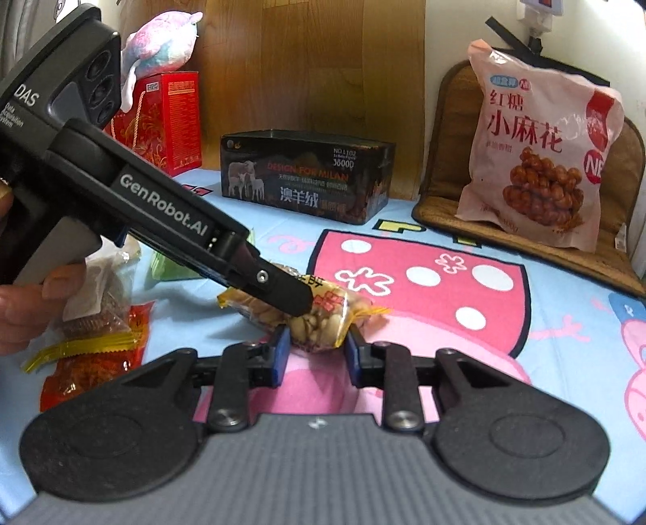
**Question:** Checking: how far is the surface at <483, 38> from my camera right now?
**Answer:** 29.8 cm.

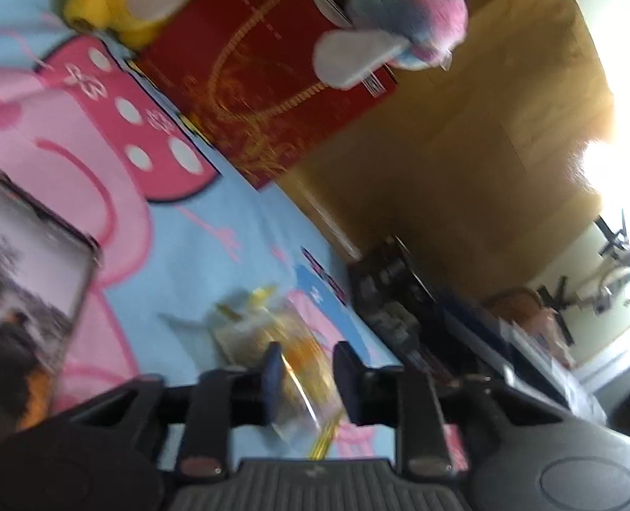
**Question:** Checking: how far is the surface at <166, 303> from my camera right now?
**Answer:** 20.5 cm.

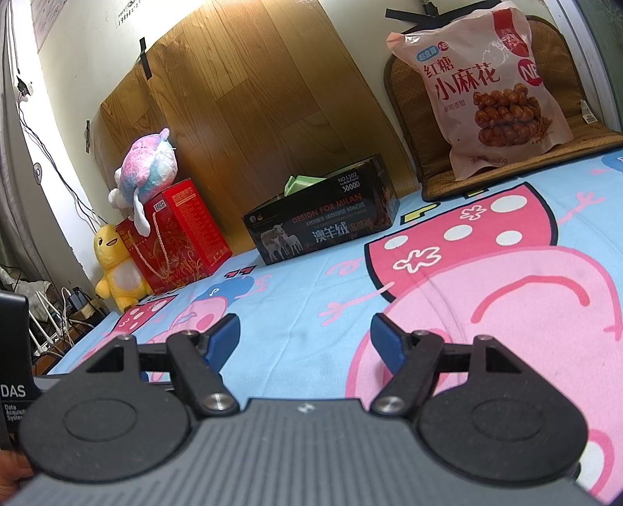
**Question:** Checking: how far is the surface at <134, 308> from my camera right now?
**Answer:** 61.4 cm.

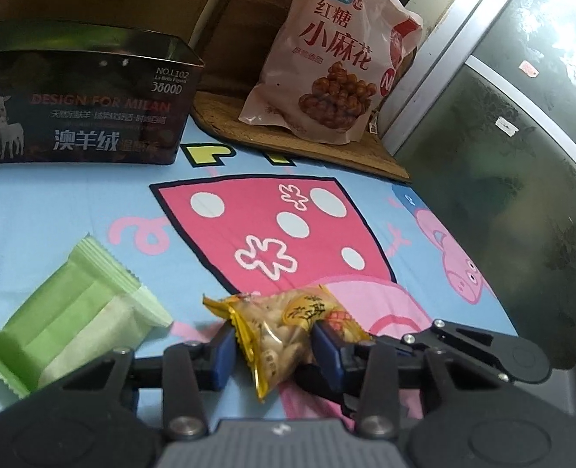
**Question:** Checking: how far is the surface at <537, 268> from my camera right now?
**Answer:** 41.9 cm.

